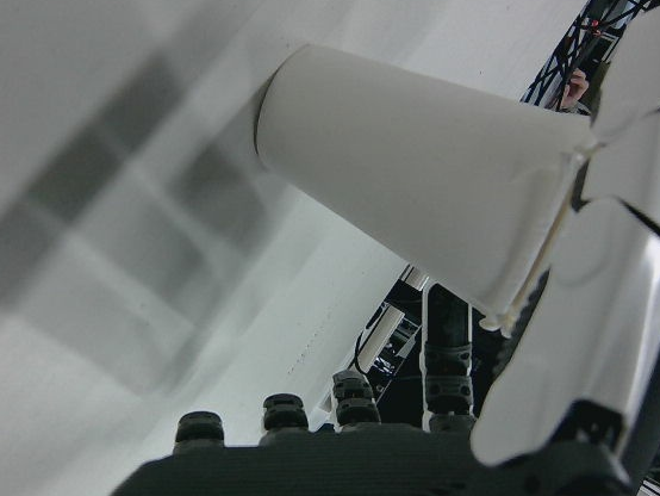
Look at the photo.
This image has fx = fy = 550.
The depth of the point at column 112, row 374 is 20.5 cm.
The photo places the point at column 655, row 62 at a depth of 8.9 cm.
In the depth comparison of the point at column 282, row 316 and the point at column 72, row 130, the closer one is the point at column 72, row 130.
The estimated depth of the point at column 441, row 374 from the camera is 20.9 cm.
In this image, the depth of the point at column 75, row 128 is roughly 13.6 cm.
